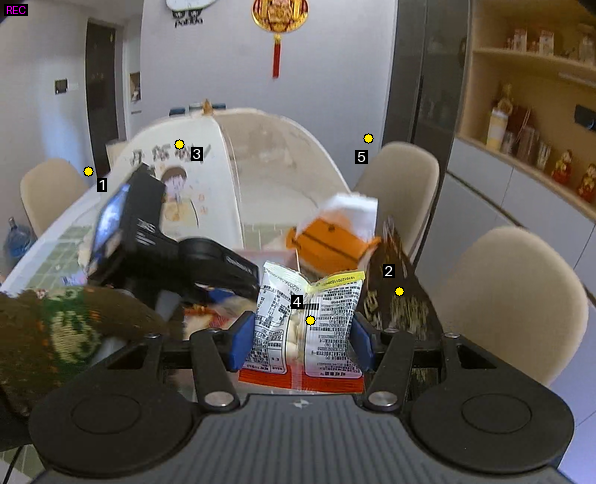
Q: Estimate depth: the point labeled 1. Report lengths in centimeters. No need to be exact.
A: 249
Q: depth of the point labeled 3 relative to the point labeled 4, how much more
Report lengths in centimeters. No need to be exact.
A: 34
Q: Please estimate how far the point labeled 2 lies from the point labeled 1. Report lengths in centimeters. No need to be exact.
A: 360
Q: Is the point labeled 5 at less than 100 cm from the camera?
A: no
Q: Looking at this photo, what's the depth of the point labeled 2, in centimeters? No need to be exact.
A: 26
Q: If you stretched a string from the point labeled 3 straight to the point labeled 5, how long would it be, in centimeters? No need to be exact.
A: 180
